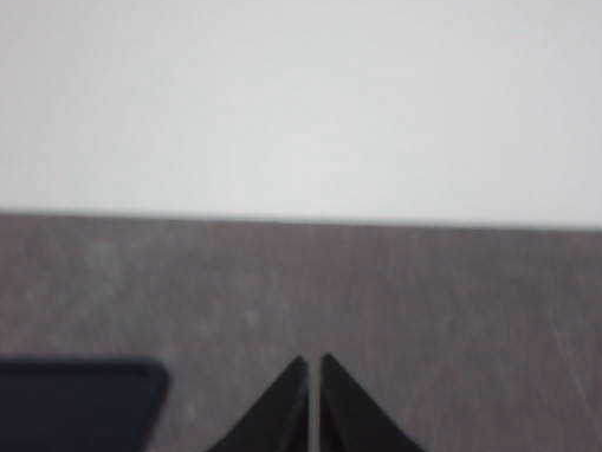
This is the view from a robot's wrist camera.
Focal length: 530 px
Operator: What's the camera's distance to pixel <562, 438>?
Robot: Roughly 35.4 centimeters.
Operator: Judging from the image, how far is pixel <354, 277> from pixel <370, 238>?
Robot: Roughly 12.2 centimeters.
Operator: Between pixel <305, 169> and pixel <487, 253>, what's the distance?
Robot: Roughly 25.5 centimeters.
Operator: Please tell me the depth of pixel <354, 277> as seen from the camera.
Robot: Roughly 57.4 centimeters.
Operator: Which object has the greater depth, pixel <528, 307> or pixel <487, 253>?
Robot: Pixel <487, 253>.
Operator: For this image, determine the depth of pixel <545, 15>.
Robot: Roughly 62.3 centimeters.
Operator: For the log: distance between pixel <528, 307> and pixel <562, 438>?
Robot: Roughly 18.6 centimeters.
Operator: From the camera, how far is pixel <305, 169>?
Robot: Roughly 70.9 centimeters.
